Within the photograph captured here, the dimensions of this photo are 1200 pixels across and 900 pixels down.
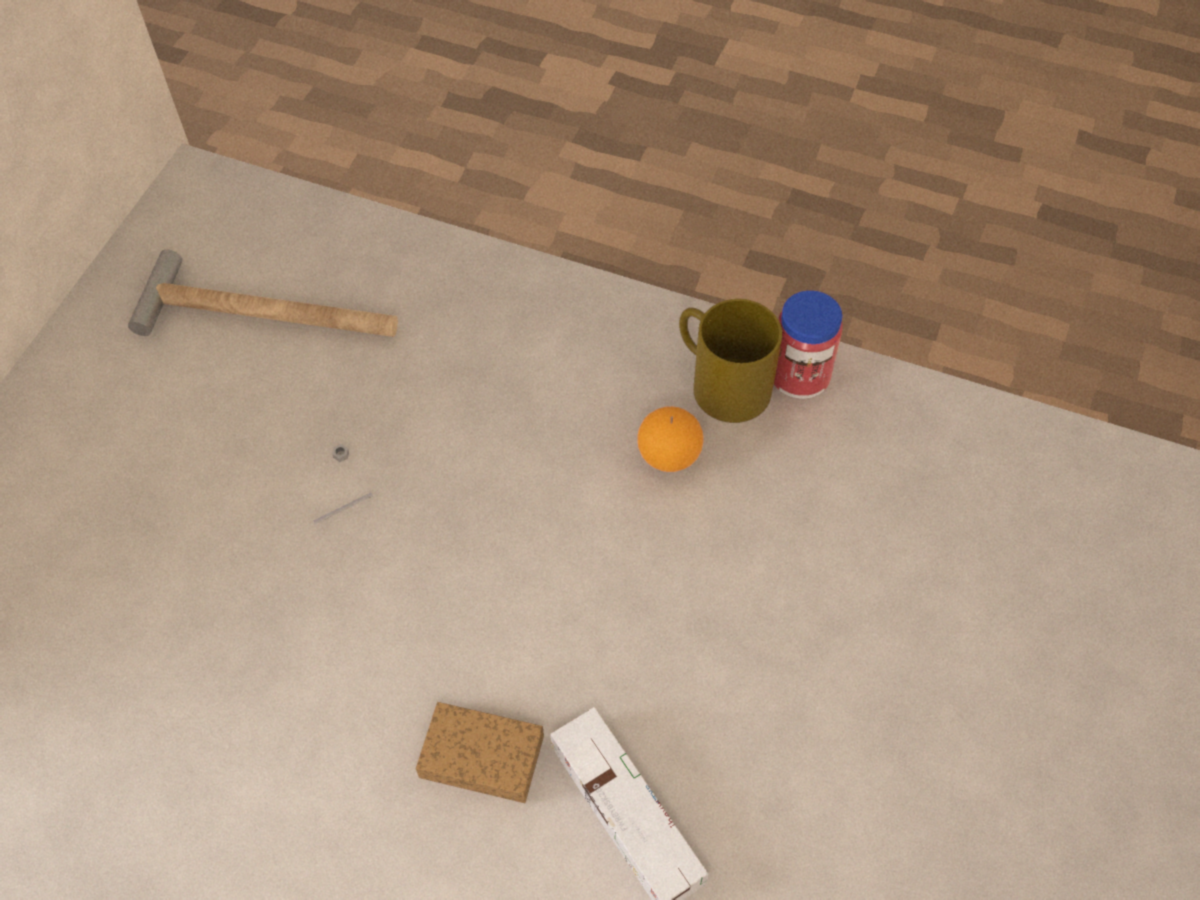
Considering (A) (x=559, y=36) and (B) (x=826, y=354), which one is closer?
(B) (x=826, y=354)

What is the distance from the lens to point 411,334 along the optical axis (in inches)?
62.80

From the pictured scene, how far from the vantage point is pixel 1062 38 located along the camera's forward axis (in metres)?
3.16

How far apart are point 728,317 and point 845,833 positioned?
1.828 ft

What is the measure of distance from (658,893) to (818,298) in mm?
638

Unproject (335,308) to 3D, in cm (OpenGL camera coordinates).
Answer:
(-30.6, 16.4, -158.6)

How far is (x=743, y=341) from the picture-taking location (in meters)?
1.54

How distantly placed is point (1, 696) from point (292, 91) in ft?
6.65

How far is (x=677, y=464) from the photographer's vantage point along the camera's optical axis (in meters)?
1.45

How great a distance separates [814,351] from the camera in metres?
1.46

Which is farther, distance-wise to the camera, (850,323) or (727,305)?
(850,323)

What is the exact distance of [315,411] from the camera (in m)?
1.54

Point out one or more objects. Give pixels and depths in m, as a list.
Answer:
- mug (735,343): 1.544 m
- hammer (244,305): 1.590 m

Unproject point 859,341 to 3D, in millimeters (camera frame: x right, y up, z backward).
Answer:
(514, 215, -2710)

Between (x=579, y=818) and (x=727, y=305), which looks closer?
(x=579, y=818)

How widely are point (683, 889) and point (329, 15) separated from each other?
2554 millimetres

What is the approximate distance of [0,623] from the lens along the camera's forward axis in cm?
140.4

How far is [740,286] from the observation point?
2.79 metres
